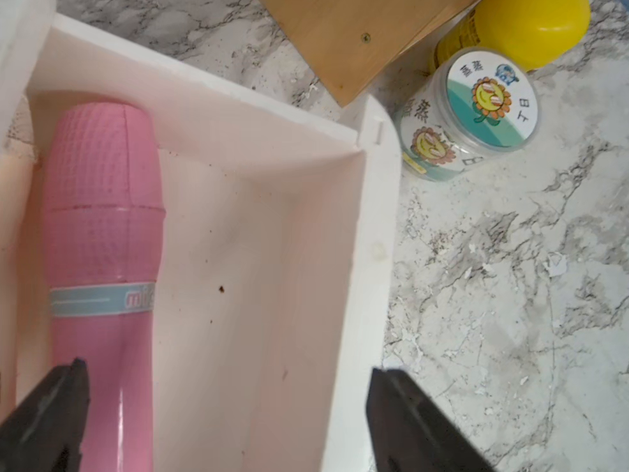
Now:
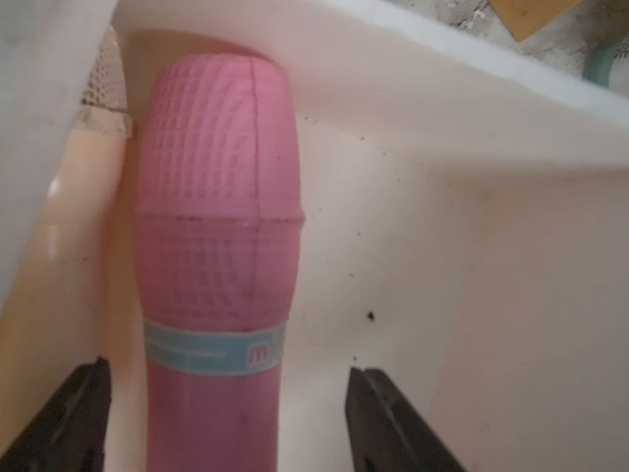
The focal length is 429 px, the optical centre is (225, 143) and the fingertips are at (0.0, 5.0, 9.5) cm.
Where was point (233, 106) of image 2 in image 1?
[111, 134]
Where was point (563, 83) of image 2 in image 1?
[291, 110]
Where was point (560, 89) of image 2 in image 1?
[290, 113]
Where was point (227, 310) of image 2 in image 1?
[110, 268]
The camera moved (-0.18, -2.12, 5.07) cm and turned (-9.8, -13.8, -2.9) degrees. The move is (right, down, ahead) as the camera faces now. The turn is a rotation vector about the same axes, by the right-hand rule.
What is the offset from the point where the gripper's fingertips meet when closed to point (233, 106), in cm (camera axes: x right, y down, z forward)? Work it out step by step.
Match in image 1: (111, 134)
Lens distortion: small
Without the rotation = (111, 134) rotated by (9.8, 13.8, 2.9) degrees = (218, 58)
Disparity in y = 58 - 106 = -48 px
Pixels from centre = 58 - 143 = -85 px
Depth = (focal length * move down - pixels from centre * move ahead) / disparity = (429 * (-2.12) - (-85) * 5.07) / (-48) = (-909.48 - (-430.95)) / (-48) = -478.53 / (-48) = 10.0 cm
Right of the camera = (x - centre x) * depth / focal length = (233 - 225) * 10.0 / 429 = 0.2 cm
Down from the camera = (y - centre y) * depth / focal length = (106 - 143) * 10.0 / 429 = -0.9 cm
From the fingertips = (right, down, depth) - fingertips = (0.2, -0.9, 10.0) - (0.0, 5.0, 9.5) = (0.2, -5.9, 0.5) cm
Between the fingers? no
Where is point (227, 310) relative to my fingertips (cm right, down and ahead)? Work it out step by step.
Match in image 1: (110, 268)
Lens distortion: small
Without the rotation = (110, 268) rotated by (9.8, 13.8, 2.9) degrees = (214, 185)
Disparity in y = 185 - 310 = -125 px
Pixels from centre = 185 - 143 = 42 px
Depth = (focal length * move down - pixels from centre * move ahead) / disparity = (429 * (-2.12) - 42 * 5.07) / (-125) = (-909.48 - 212.94) / (-125) = -1122.42 / (-125) = 9.0 cm
Right of the camera: about 0.1 cm
Down from the camera: about 3.3 cm
From the fingertips = (right, down, depth) - fingertips = (0.1, 3.3, 9.0) - (0.0, 5.0, 9.5) = (0.1, -1.7, -0.5) cm
Between the fingers? no
